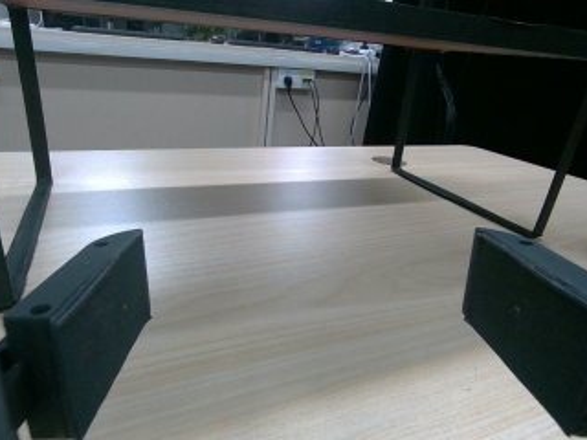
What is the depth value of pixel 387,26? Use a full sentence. The distance between the lens and pixel 387,26 is 0.196m.
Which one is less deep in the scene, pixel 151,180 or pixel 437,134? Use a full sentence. Out of pixel 151,180 and pixel 437,134, closest to the camera is pixel 151,180.
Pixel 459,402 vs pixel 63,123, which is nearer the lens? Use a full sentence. Checking pixel 459,402 against pixel 63,123, the one with less depth is pixel 459,402.
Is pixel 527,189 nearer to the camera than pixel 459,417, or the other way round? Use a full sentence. Depth-wise, of pixel 459,417 and pixel 527,189, the nearer is pixel 459,417.
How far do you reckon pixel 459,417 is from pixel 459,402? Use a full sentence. Measured point to point, pixel 459,417 and pixel 459,402 are 0.008m apart.
